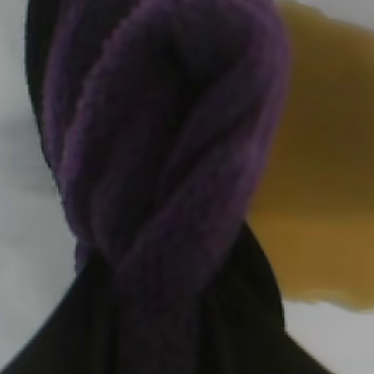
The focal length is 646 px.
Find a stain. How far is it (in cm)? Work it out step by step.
Location: (353, 197)
Edges: (328, 303), (368, 30)
Apparent size = sqrt((368 - 328)**2 + (303 - 30)**2) = 276 px
Actual size ~ 6.5 cm
Distance = focal length * actual size / apparent size = 646 * 6.5 / 276 = 15.2 cm
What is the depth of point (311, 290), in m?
0.16
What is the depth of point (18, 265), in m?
0.19
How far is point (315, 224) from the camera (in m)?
0.15
